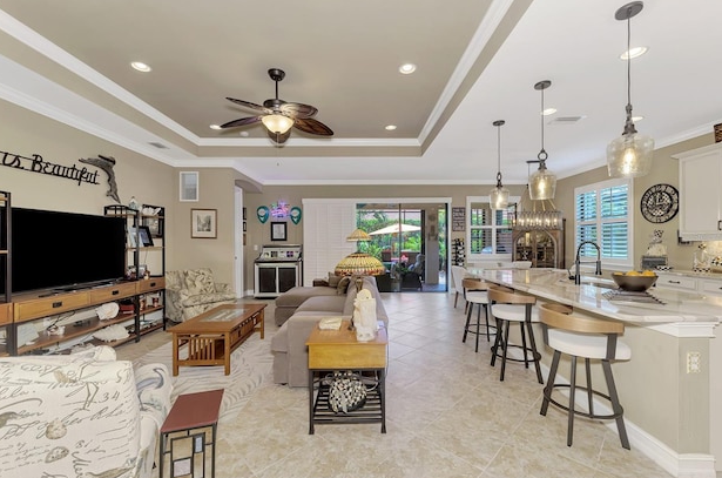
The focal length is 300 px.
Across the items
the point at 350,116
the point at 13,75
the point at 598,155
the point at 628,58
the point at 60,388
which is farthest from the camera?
the point at 598,155

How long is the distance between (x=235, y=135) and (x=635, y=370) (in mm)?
5401

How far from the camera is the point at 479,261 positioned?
24.2 ft

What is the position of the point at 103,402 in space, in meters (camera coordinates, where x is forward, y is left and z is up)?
(1.07, 0.91, -0.58)

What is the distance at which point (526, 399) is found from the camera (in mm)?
2602

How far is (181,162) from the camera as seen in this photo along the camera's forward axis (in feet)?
17.4

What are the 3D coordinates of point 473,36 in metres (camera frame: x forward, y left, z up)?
(2.44, -0.91, 1.64)

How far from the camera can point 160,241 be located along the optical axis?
5.05m

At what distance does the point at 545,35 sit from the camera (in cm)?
201

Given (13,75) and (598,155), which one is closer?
(13,75)

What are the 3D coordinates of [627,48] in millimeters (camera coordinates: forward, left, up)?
(2191, -1933, 1383)

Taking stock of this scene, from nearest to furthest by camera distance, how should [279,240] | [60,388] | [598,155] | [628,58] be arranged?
[60,388]
[628,58]
[598,155]
[279,240]

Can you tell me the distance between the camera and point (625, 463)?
74.4 inches

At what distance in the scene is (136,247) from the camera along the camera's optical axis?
4.11 metres

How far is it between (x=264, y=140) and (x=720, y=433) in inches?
222

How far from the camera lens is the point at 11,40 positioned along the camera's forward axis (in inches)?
92.3

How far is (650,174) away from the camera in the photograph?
15.6 ft

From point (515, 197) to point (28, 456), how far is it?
8241 mm

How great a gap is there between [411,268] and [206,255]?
208 inches

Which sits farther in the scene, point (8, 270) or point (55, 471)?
point (8, 270)

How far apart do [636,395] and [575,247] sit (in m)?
5.31

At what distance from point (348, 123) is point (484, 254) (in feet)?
16.1

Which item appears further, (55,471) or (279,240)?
(279,240)
